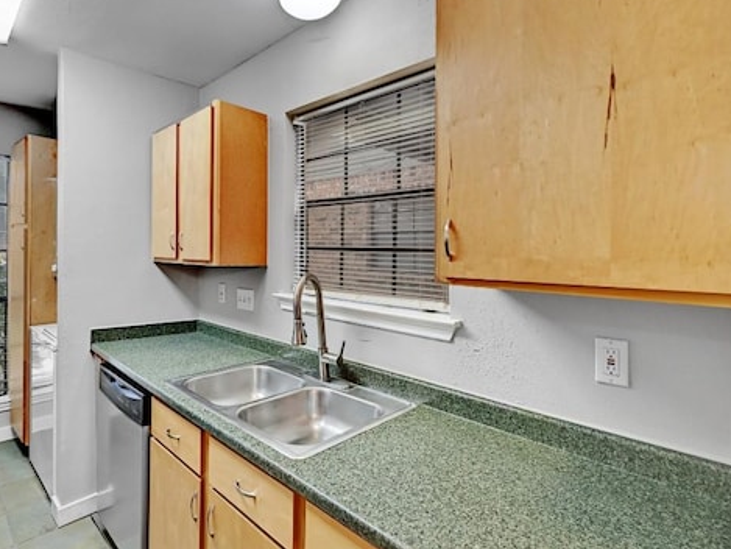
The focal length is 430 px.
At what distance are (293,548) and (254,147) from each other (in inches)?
65.9

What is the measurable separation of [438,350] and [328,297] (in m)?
0.61

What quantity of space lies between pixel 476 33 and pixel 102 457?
2.37m

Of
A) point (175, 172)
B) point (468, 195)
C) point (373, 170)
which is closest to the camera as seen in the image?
point (468, 195)

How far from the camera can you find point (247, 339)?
88.8 inches

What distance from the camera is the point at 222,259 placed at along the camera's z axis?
1.95m

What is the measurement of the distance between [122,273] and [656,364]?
2404 millimetres

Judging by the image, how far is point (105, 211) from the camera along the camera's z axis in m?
2.21

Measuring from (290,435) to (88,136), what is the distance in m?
1.88

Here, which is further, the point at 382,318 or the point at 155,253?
the point at 155,253

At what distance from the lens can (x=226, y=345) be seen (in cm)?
232

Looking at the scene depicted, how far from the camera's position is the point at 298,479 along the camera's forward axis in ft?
3.31

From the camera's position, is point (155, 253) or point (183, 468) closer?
point (183, 468)

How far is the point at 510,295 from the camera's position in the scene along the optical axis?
4.43ft

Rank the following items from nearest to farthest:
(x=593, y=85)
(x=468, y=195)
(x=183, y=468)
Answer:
(x=593, y=85)
(x=468, y=195)
(x=183, y=468)

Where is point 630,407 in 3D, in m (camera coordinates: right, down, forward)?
(0.65, 0.33, 1.16)

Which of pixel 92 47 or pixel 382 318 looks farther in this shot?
pixel 92 47

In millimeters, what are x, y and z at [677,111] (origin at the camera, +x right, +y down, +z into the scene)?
(526, -281, 789)

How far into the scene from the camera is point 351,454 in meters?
1.14

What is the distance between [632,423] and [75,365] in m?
2.39

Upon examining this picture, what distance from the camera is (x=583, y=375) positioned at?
1231 millimetres

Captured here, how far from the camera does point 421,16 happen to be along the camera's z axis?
151cm

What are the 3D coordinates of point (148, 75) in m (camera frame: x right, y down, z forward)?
(-1.28, -1.17, 2.35)
